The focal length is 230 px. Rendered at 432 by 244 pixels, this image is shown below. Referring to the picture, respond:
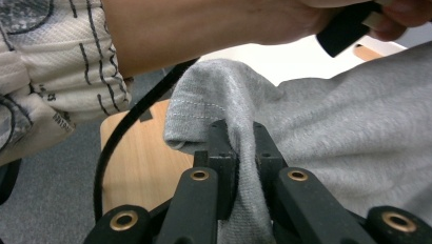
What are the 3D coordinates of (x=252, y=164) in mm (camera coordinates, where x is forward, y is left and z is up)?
(82, -13, -15)

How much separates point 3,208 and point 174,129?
4.055ft

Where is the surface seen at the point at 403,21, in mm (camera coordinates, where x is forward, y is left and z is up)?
(142, -116, 62)

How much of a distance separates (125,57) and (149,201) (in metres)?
0.187

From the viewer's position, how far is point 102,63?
0.134 meters

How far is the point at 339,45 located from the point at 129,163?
0.280 meters

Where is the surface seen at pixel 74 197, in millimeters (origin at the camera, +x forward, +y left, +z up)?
(951, 598, -318)

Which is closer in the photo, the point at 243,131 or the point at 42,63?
the point at 243,131

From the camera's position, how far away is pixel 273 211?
76 millimetres

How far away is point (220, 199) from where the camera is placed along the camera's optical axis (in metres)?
0.079

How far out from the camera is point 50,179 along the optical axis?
102.1 cm

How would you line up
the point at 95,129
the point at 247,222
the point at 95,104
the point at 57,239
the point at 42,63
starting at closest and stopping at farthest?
the point at 247,222 → the point at 42,63 → the point at 95,104 → the point at 57,239 → the point at 95,129

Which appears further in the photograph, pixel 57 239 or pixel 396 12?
pixel 57 239

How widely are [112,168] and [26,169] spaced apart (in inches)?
42.46

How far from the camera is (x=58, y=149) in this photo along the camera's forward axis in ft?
3.762

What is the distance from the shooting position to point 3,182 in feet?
0.751

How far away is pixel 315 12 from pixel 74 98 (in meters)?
0.163

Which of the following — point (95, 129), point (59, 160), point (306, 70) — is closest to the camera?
point (306, 70)

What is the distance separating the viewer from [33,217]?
2.944 ft

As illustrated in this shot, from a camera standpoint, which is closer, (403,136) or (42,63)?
(403,136)

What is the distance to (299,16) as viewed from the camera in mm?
151

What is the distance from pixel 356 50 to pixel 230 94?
51.1 centimetres

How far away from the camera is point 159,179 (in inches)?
11.50
